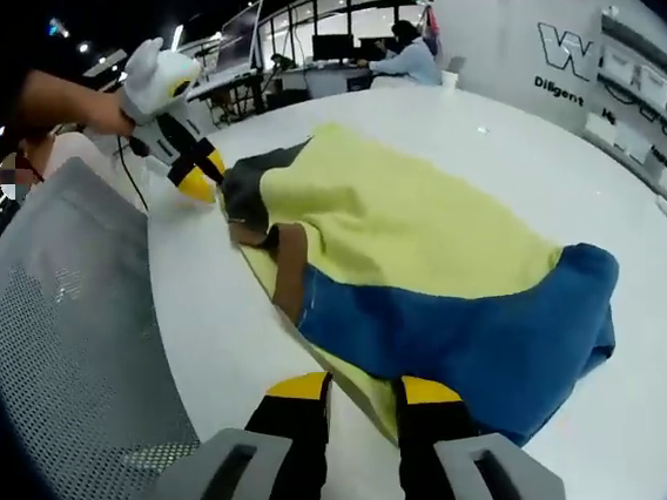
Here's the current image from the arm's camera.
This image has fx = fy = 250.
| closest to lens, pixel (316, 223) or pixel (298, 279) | Pixel (298, 279) |
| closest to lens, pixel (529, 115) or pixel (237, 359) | Pixel (237, 359) |
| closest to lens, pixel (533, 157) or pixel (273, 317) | Pixel (273, 317) |
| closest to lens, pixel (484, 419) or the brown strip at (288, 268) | Pixel (484, 419) |
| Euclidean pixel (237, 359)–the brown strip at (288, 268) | 67 mm |
